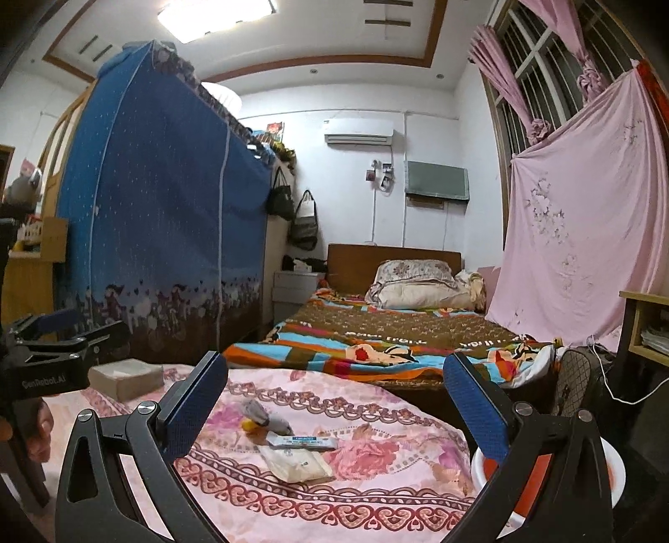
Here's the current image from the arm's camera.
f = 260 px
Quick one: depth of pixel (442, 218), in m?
About 2.58 metres from the camera.
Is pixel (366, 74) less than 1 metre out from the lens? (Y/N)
N
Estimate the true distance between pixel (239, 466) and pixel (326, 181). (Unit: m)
Around 2.85 metres, point to point.
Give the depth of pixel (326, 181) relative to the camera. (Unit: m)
2.74 metres, roughly.
